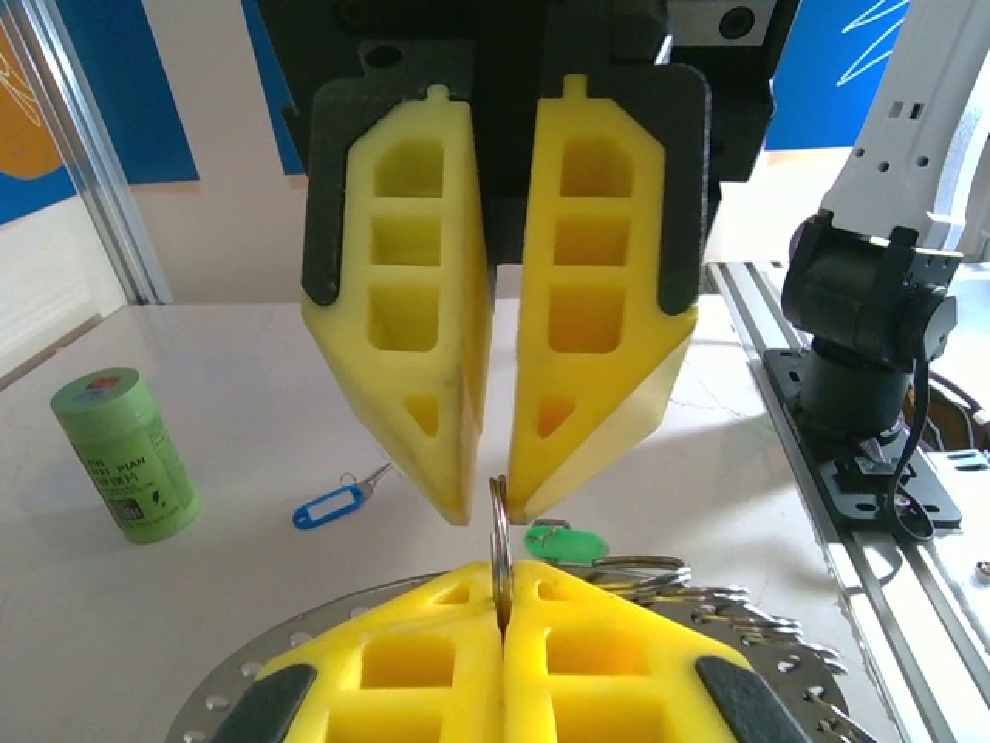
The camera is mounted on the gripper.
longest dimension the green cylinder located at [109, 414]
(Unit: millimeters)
That's around 114 millimeters.
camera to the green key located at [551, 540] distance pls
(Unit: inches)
About 14 inches from the camera.
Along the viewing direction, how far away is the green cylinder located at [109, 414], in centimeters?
It's roughly 35 centimeters from the lens.
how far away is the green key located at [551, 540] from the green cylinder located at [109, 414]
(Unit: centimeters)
About 27 centimeters apart.
